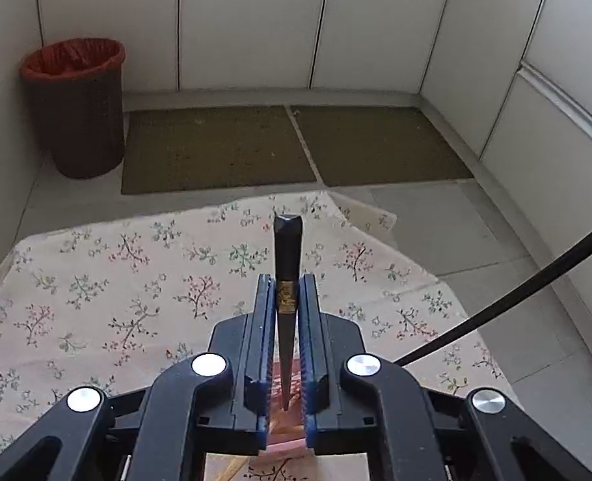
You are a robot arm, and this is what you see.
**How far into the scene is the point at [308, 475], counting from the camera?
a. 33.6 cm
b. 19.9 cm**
a

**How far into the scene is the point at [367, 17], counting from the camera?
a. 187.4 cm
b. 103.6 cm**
b

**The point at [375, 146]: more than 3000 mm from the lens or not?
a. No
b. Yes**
a

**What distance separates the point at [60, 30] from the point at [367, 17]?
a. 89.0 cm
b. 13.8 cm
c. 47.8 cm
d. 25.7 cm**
a

